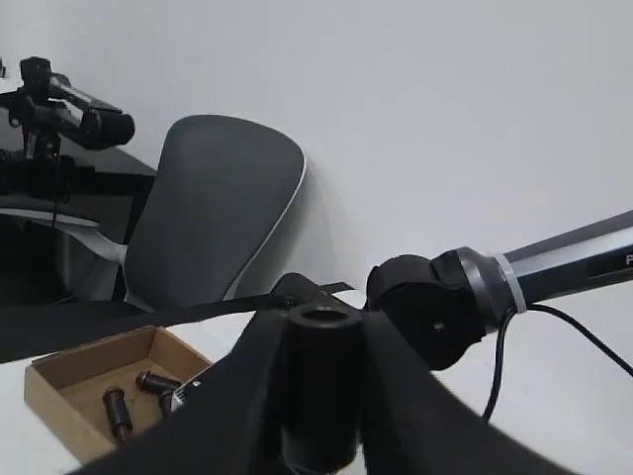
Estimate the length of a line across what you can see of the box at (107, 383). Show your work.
Real size ~ 15.2 cm
Edges: (44, 423), (179, 340)
Size in the image = sqrt((179 - 44)**2 + (423 - 340)**2) = 158 px
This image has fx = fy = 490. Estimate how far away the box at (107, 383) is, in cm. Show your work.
Depth = focal length * real size / size in the image = 490 * 15.2 / 158 = 47.1 cm
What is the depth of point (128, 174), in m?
1.306
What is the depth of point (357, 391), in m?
0.110
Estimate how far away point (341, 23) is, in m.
0.972
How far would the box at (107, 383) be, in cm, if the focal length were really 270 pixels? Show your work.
Depth = focal length * real size / size in the image = 270 * 15.2 / 158 = 26.0 cm
